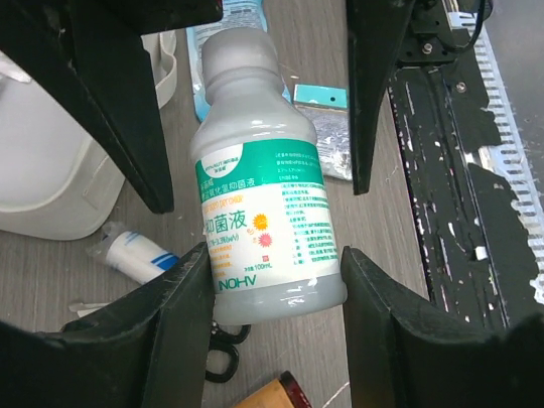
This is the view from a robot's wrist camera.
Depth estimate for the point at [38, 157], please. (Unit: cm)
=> About 35.6 cm from the camera.
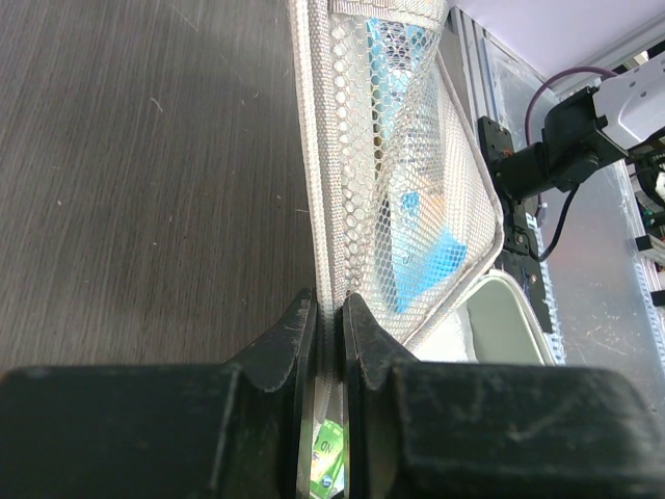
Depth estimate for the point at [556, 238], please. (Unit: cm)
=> About 51.5 cm from the camera.
